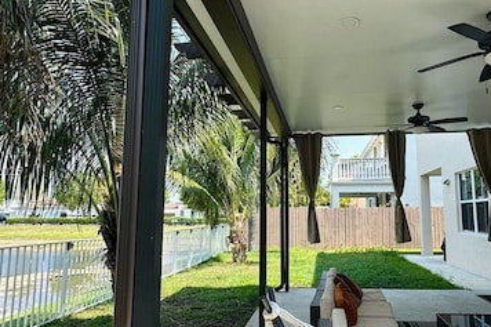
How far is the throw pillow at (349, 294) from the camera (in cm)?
437.9
